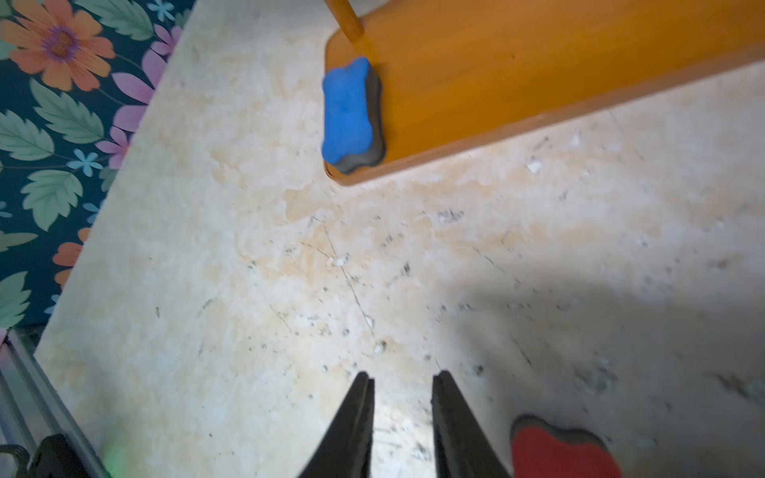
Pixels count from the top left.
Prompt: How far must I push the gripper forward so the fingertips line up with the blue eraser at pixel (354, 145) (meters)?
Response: 0.103 m

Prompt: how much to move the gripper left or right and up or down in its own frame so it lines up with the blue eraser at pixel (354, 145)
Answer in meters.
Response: left: 0.025 m and up: 0.060 m

